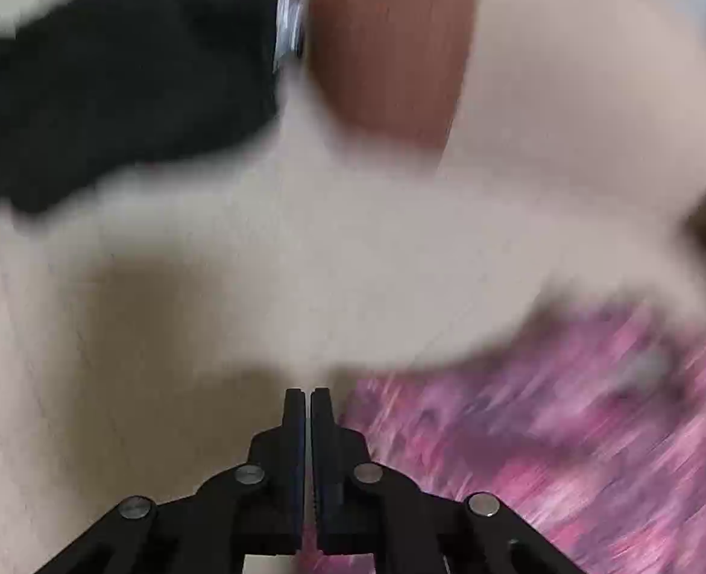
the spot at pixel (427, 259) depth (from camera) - 20 centimetres.
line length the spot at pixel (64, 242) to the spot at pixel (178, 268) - 7 centimetres.
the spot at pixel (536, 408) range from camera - 16 centimetres.
